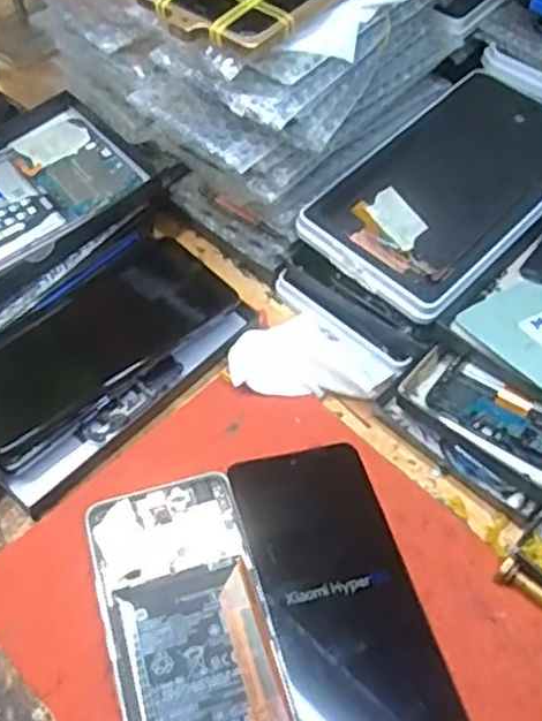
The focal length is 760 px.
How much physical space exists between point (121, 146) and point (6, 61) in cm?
19.5

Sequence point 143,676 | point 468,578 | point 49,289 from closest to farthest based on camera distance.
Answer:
point 143,676, point 468,578, point 49,289

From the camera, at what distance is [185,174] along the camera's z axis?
0.49m

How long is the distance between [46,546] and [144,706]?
9.2cm

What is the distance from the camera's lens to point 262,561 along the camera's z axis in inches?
14.42

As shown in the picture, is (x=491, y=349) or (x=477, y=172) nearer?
(x=491, y=349)

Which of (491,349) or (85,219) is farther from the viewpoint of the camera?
(85,219)

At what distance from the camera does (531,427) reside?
1.261ft

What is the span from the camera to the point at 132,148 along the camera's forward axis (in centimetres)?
47.4

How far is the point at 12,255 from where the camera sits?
425 mm

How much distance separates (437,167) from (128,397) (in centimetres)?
22.9

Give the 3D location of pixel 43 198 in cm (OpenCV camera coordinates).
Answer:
(-13.7, -9.7, 44.8)

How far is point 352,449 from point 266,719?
0.462ft

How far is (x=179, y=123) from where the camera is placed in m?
0.41

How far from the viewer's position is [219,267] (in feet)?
1.59

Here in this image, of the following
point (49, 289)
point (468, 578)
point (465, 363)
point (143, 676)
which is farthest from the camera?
point (49, 289)

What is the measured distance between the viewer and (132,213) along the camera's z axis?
478mm

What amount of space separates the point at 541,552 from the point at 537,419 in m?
0.06

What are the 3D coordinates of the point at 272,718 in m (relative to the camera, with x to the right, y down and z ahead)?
(0.000, 0.152, 0.328)

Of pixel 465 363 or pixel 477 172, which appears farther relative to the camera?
pixel 477 172

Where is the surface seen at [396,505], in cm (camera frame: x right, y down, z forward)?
(6.3, 7.4, 39.4)

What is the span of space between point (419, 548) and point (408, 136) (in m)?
0.25

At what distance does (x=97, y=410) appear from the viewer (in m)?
0.41
